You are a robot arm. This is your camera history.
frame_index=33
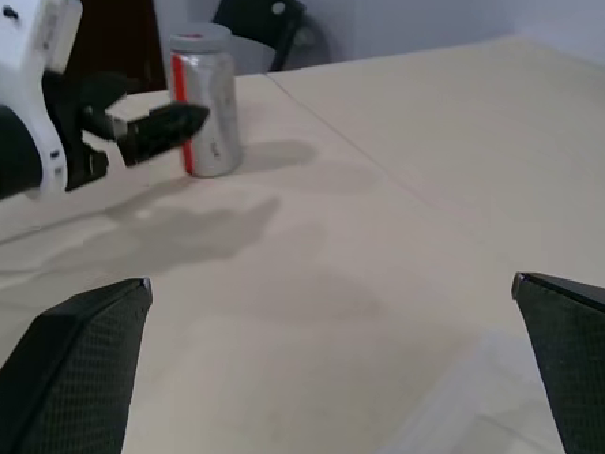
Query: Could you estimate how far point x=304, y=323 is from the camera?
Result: about 0.301 m
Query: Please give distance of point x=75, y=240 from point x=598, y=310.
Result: about 0.356 m
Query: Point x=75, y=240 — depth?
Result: about 0.371 m
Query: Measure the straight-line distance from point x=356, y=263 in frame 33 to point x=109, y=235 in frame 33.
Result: about 0.174 m
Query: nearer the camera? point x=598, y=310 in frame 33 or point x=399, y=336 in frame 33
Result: point x=598, y=310 in frame 33
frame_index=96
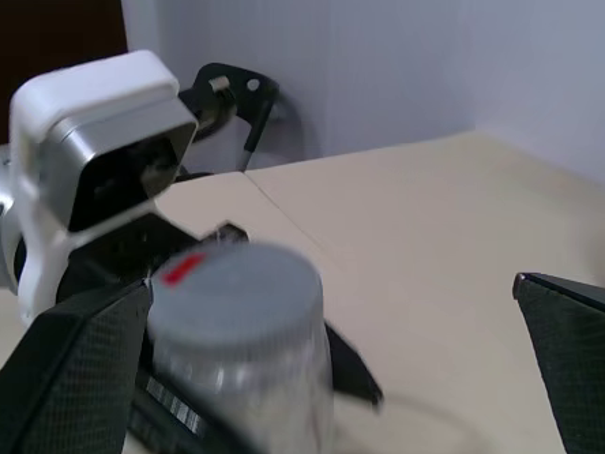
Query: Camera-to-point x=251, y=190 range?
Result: about 0.679 m
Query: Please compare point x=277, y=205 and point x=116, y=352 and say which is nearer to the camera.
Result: point x=116, y=352
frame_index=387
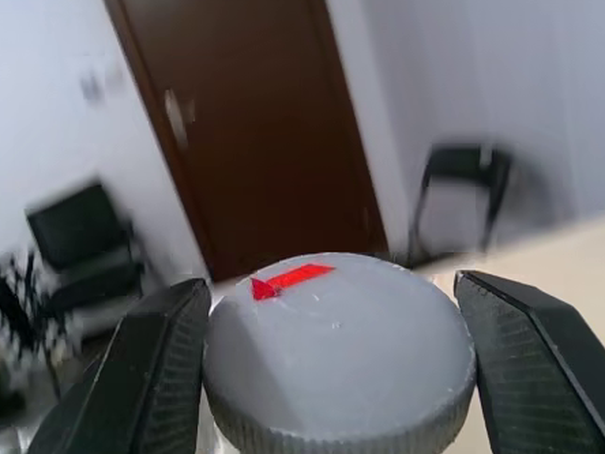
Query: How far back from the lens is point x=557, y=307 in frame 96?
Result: about 0.089 m
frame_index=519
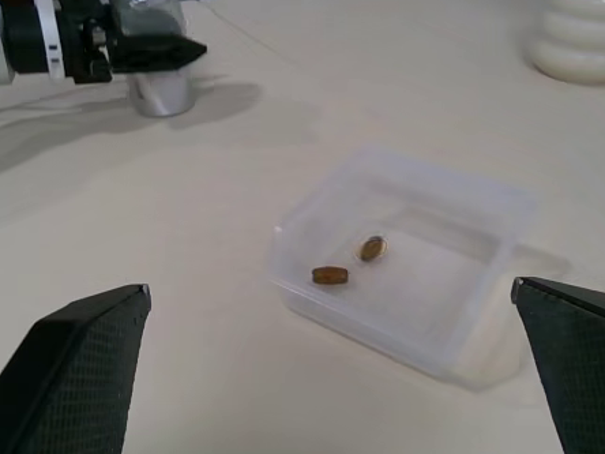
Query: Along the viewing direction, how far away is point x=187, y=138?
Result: about 0.434 m
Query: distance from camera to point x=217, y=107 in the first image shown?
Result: about 0.430 m
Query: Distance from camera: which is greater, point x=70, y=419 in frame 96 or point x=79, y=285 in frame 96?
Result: point x=79, y=285 in frame 96
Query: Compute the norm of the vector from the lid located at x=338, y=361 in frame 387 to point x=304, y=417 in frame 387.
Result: about 0.012 m
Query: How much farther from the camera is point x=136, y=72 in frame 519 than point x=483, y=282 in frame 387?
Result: 0.323 m
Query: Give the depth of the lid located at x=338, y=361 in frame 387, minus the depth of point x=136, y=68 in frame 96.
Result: -0.070 m
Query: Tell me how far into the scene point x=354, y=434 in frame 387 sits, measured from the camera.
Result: about 0.075 m
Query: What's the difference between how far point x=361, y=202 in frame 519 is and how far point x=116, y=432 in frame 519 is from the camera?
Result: about 0.276 m
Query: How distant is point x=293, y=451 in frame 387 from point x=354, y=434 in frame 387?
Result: about 0.009 m
